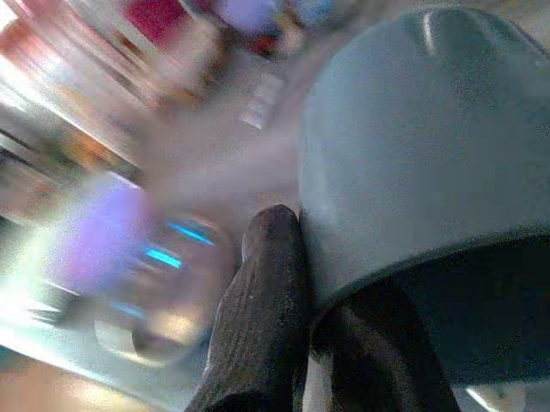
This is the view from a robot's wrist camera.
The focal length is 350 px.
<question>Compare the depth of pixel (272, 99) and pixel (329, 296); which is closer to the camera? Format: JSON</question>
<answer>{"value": "pixel (329, 296)"}</answer>
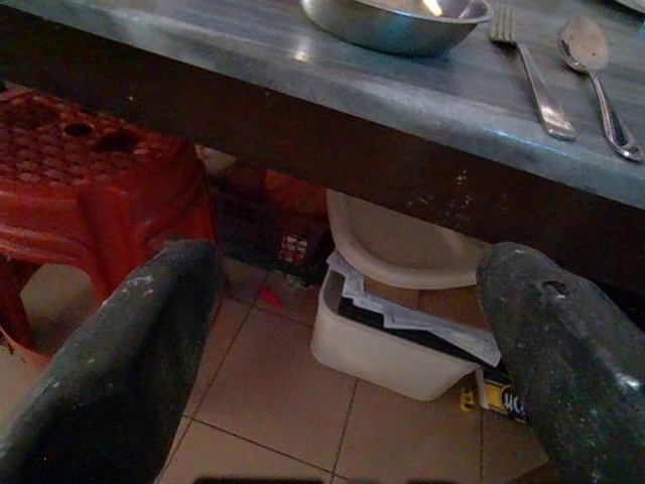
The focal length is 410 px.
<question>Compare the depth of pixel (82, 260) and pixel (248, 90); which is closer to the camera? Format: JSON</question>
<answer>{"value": "pixel (248, 90)"}</answer>
